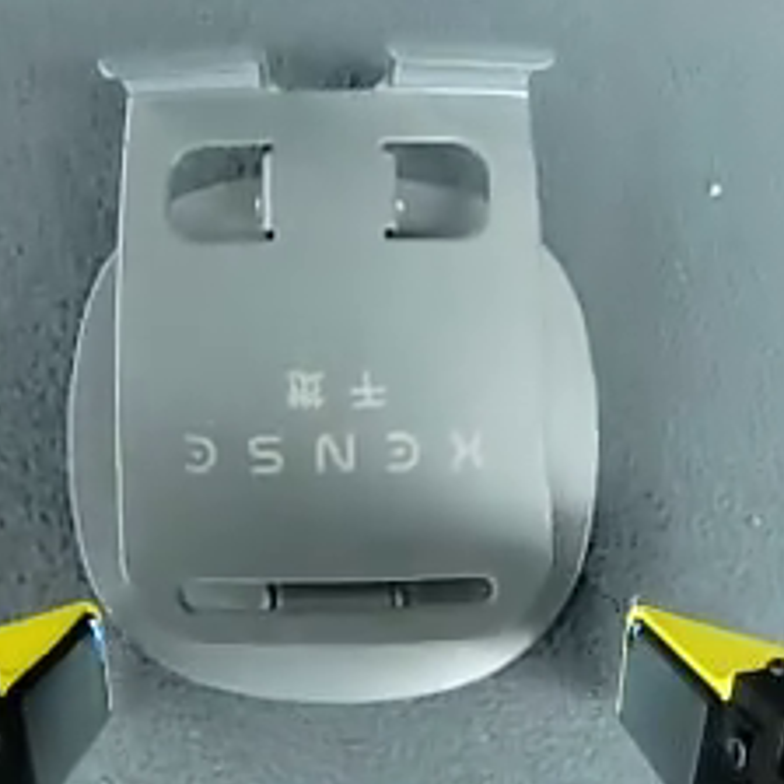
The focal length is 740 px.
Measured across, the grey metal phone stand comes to 8.3 cm.
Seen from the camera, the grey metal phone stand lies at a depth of 9.6 cm.
